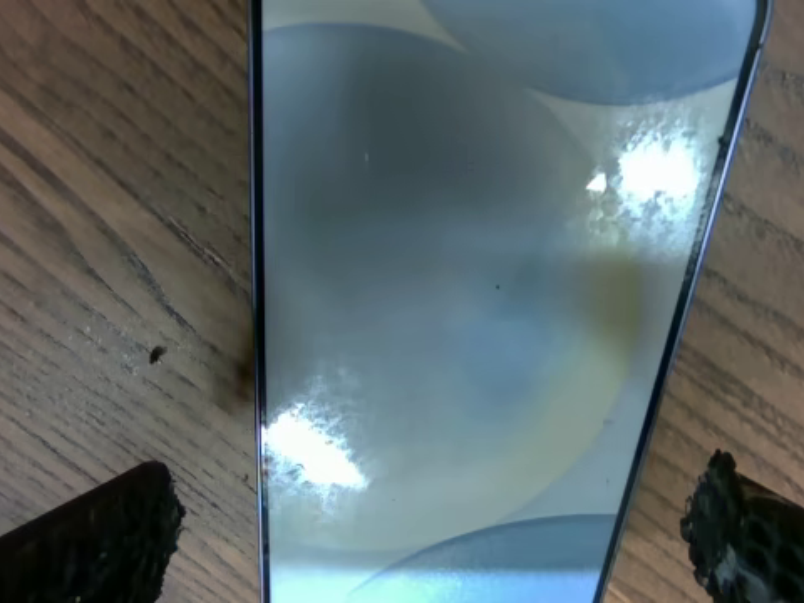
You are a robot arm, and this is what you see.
How much should the hand move in the plane at right angles to the fingers to point right at the phone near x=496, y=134? Round it.
Answer: right: 0 in / up: 2 in
